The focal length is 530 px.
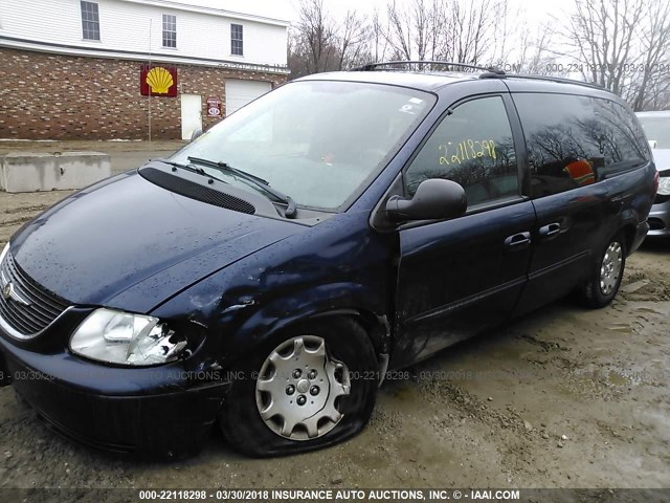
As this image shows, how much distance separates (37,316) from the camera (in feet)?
7.05

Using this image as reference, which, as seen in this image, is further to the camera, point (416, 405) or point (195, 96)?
point (195, 96)

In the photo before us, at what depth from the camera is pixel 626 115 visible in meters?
4.71

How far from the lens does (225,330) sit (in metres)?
2.09

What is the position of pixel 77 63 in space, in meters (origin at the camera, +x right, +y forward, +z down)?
(-10.56, 21.95, -7.72)

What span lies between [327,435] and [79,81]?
23580mm

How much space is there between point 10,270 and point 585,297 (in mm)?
4193

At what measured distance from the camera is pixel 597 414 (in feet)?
10.2

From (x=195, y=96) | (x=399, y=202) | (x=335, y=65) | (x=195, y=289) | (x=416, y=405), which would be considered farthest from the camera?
(x=335, y=65)

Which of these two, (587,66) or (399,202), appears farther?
(587,66)

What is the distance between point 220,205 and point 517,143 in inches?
75.5

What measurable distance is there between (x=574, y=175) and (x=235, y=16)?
25.8m

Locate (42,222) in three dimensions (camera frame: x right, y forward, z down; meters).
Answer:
(-1.49, 2.72, -0.15)

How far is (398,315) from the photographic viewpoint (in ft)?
8.87

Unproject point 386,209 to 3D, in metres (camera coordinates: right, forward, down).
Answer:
(0.24, 2.51, -0.20)

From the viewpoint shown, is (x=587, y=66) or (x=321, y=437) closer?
(x=321, y=437)

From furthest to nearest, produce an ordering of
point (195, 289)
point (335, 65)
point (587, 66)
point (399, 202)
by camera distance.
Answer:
point (335, 65) → point (587, 66) → point (399, 202) → point (195, 289)

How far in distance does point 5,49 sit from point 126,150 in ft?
20.5

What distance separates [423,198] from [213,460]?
1.50 metres

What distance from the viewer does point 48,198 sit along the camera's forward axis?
26.2ft

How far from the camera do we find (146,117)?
24172mm

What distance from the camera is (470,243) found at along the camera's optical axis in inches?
116

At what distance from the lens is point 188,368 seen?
80.7 inches
